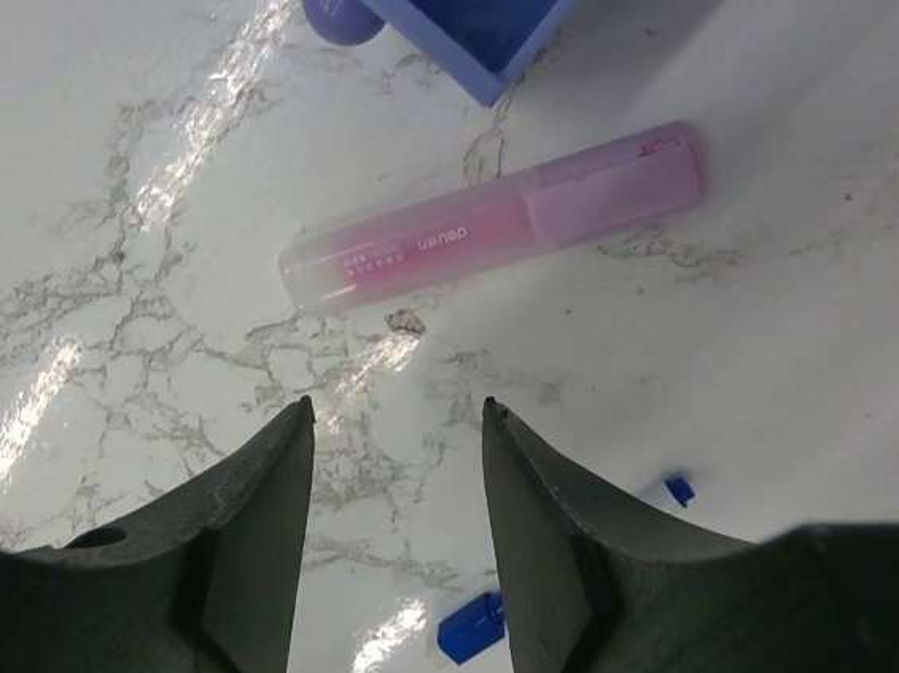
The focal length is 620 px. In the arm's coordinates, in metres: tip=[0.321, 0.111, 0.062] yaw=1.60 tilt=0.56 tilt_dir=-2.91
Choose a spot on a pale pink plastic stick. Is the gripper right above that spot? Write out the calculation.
Pale pink plastic stick: pixel (642, 178)
Spot straight below the gripper: (418, 347)
Gap right in the picture ≈ 0.058 m
Gap up in the picture ≈ 0.054 m
Picture right, in the arm's axes = (cos(yaw), sin(yaw)) = (cos(1.60), sin(1.60)) = (-0.029, 1.000)
Picture up, in the arm's axes = (-sin(yaw), cos(yaw)) = (-1.000, -0.029)
Move = gap right · picture right + gap up · picture up = 0.058 · (-0.029, 1.000) + 0.054 · (-1.000, -0.029) = (-0.056, 0.056) m
Goal = tip + move = (0.321, 0.111) + (-0.056, 0.056) = (0.265, 0.167) m
Distance to move = √((-0.056)² + 0.056²) = 0.079 m
Lined up (within 0.02 m)? 0.079 ≥ 0.02, so no
